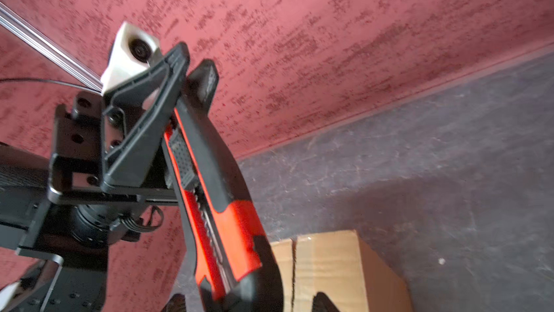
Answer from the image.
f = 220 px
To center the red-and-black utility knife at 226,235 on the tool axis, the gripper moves 0.006 meters to the left and 0.035 meters up.
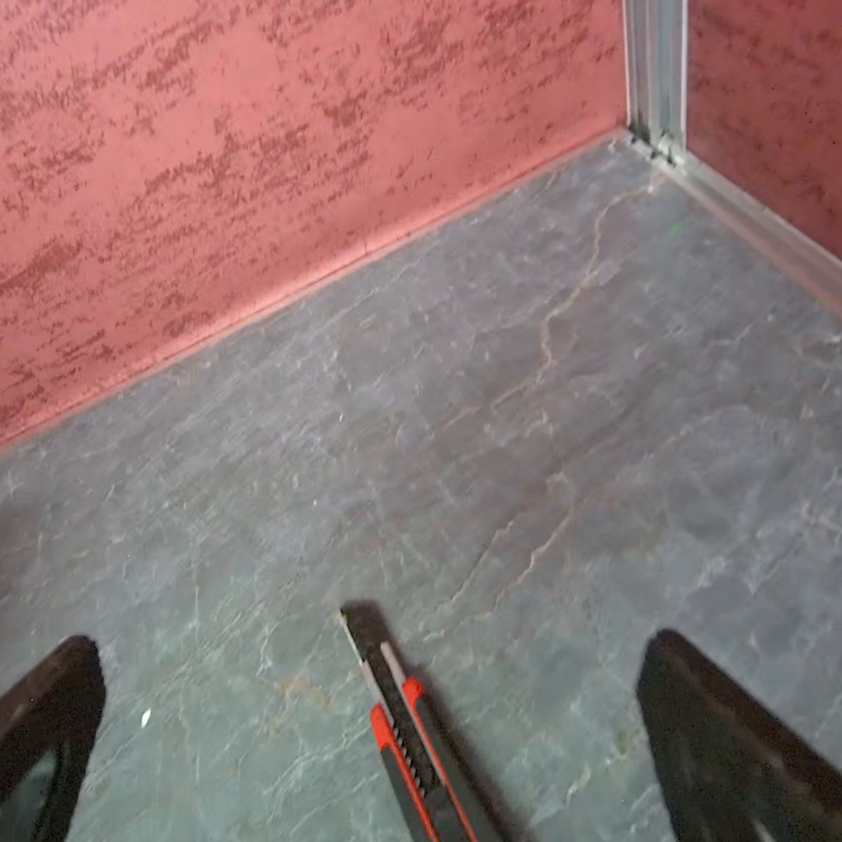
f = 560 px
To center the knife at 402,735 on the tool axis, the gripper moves 0.021 meters to the right and 0.183 meters down.
